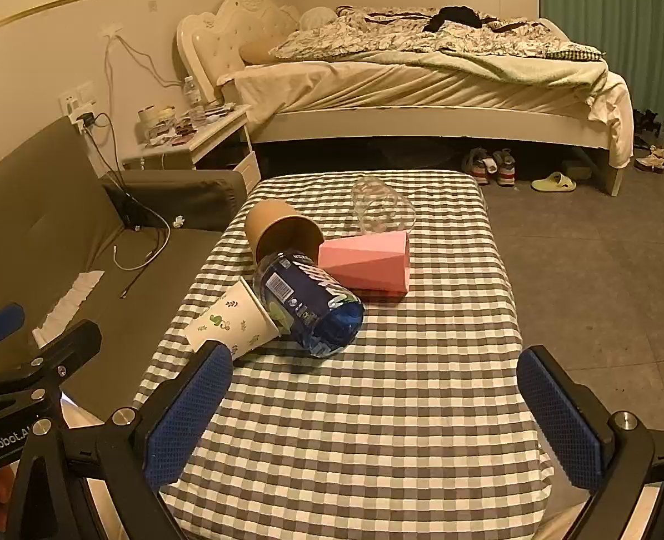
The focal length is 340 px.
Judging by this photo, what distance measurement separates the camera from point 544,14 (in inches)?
69.55

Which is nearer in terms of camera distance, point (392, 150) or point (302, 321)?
point (302, 321)

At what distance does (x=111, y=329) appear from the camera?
2.246 ft

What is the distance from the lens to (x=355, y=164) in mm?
1738

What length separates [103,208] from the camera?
93.5 cm

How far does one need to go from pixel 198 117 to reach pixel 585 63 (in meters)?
1.604

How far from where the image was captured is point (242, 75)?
1403 mm

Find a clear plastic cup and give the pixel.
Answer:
(380, 206)

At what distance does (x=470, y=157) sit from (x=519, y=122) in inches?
12.93

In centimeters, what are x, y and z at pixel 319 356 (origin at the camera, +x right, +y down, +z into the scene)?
(-1.3, 8.2, 32.0)

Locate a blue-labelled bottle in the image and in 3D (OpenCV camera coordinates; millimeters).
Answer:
[313, 310], at (-17, 35, 295)

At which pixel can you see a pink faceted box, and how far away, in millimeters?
(368, 258), 349 millimeters

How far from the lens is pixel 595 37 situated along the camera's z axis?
67.29 inches

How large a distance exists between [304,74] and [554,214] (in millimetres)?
1255

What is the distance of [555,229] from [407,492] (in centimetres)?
128.5

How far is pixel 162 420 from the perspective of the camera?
7.3 cm

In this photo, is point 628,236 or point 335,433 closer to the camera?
point 335,433

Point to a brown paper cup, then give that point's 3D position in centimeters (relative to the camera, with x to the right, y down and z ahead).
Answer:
(283, 228), at (-5.6, -4.6, 38.3)

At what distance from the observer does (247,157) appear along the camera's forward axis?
146.3 centimetres

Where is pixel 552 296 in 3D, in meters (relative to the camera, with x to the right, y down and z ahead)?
(0.695, 0.095, 0.928)

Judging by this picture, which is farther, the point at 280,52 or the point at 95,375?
the point at 280,52
